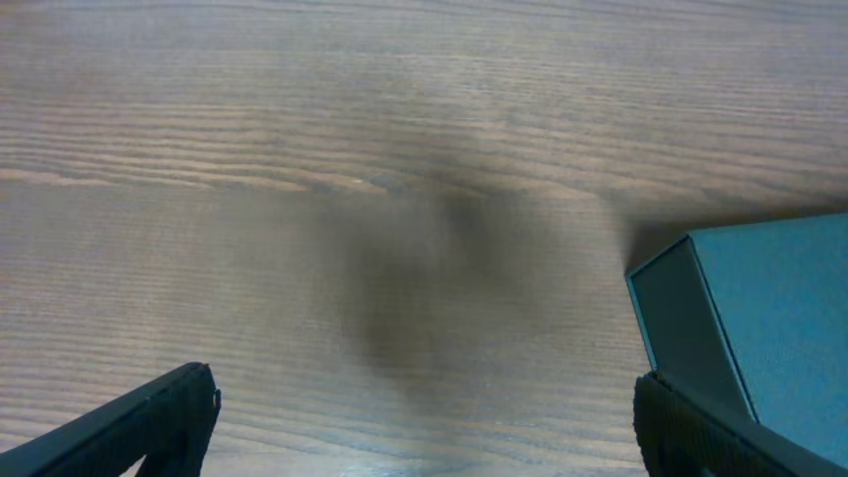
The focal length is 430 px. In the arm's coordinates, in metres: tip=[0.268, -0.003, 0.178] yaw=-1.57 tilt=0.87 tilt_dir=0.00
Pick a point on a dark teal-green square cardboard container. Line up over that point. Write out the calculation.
Dark teal-green square cardboard container: pixel (740, 293)
Where the gripper would land: (426, 416)
Error right in the picture ≈ 0.157 m
Error up in the picture ≈ 0.054 m
Picture right, in the arm's axes = (cos(yaw), sin(yaw)) = (cos(-1.57), sin(-1.57)) = (0.001, -1.000)
Picture up, in the arm's axes = (-sin(yaw), cos(yaw)) = (1.000, 0.001)
Move = error right · picture right + error up · picture up = 0.157 · (0.001, -1.000) + 0.054 · (1.000, 0.001) = (0.054, -0.157) m
Goal = tip + move = (0.268, -0.003) + (0.054, -0.157) = (0.322, -0.160) m
Length of the move = √(0.054² + (-0.157)²) = 0.166 m
Lined up to begin with (within 0.02 m)? 0.166 ≥ 0.02, so no
